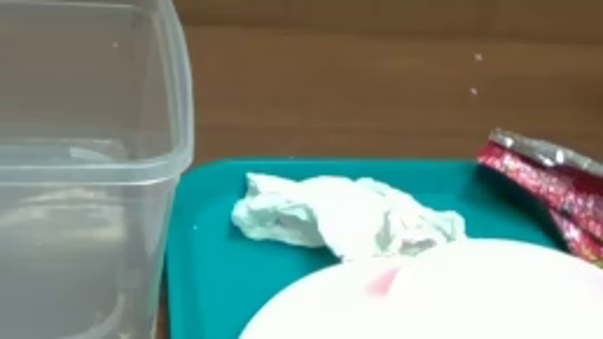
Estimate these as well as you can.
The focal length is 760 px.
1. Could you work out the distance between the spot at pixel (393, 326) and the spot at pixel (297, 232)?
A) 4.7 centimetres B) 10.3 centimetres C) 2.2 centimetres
B
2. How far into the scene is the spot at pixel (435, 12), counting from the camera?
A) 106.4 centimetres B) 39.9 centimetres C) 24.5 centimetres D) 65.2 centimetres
D
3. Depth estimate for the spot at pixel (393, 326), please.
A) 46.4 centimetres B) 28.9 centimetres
B
